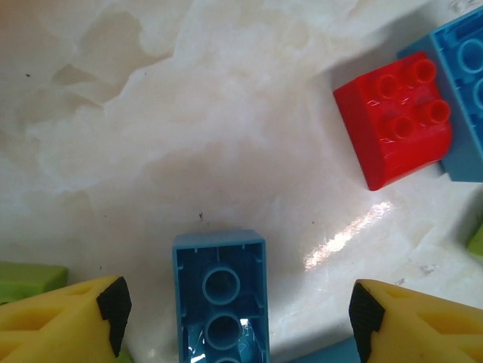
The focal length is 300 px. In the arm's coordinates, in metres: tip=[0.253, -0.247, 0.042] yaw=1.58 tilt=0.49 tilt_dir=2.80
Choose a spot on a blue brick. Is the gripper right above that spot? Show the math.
Blue brick: at (220, 270)
Going straight down, the gripper lands at: (233, 281)
Error right in the picture ≈ -0.005 m
Error up in the picture ≈ 0.004 m
Picture right, in the arm's axes = (cos(yaw), sin(yaw)) = (cos(1.58), sin(1.58)) = (-0.009, 1.000)
Picture up, in the arm's axes = (-sin(yaw), cos(yaw)) = (-1.000, -0.009)
Move = error right · picture right + error up · picture up = -0.005 · (-0.009, 1.000) + 0.004 · (-1.000, -0.009) = (-0.004, -0.005) m
Goal = tip + move = (0.253, -0.247) + (-0.004, -0.005) = (0.249, -0.252) m
Distance to move = √((-0.004)² + (-0.005)²) = 0.006 m
Lined up (within 0.02 m)? 0.006 < 0.02, so yes
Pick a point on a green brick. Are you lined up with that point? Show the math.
Green brick: at (23, 280)
Going straight down, the gripper lands at: (233, 281)
Error right in the picture ≈ -0.070 m
Error up in the picture ≈ 0.003 m
Picture right, in the arm's axes = (cos(yaw), sin(yaw)) = (cos(1.58), sin(1.58)) = (-0.009, 1.000)
Picture up, in the arm's axes = (-sin(yaw), cos(yaw)) = (-1.000, -0.009)
Move = error right · picture right + error up · picture up = -0.070 · (-0.009, 1.000) + 0.003 · (-1.000, -0.009) = (-0.002, -0.070) m
Goal = tip + move = (0.253, -0.247) + (-0.002, -0.070) = (0.251, -0.317) m
Distance to move = √((-0.002)² + (-0.070)²) = 0.070 m
Lined up (within 0.02 m)? 0.070 ≥ 0.02, so no
